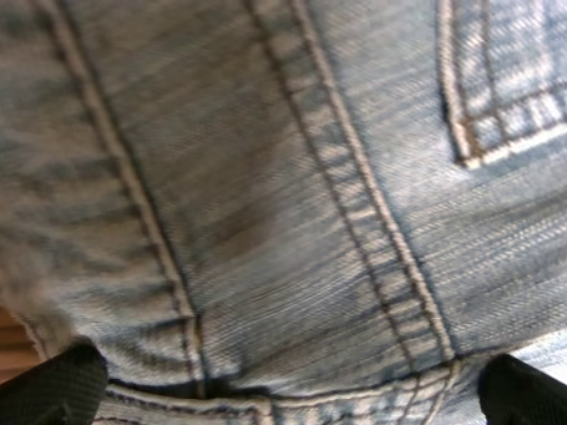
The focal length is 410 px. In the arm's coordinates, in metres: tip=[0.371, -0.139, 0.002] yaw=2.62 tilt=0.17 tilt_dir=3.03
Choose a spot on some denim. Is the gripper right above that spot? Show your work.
Denim: pixel (317, 200)
Where the gripper would land: (286, 361)
Offset right in the image ≈ 0.007 m
Offset up in the image ≈ 0.041 m
Image right, in the arm's axes = (cos(yaw), sin(yaw)) = (cos(2.62), sin(2.62)) = (-0.867, 0.498)
Image up, in the arm's axes = (-sin(yaw), cos(yaw)) = (-0.498, -0.867)
Move = offset right * image right + offset up * image up = 0.007 * (-0.867, 0.498) + 0.041 * (-0.498, -0.867) = (-0.026, -0.032) m
Target = tip + move = (0.371, -0.139) + (-0.026, -0.032) = (0.345, -0.171) m
Length of the move = sqrt((-0.026)^2 + (-0.032)^2) = 0.041 m
Lined up (within 0.02 m)? 0.041 >= 0.02, so no
